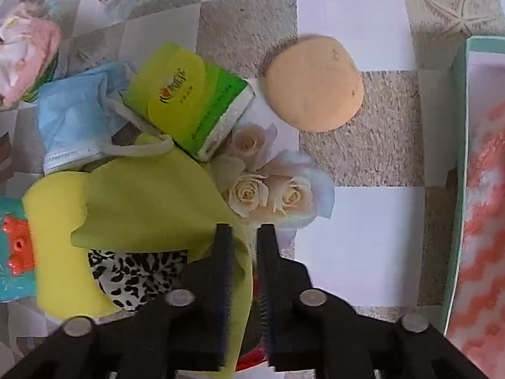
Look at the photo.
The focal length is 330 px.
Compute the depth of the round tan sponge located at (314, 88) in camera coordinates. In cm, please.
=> about 15.8 cm
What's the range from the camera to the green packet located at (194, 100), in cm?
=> about 17.1 cm
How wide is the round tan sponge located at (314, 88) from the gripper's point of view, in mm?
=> about 47 mm
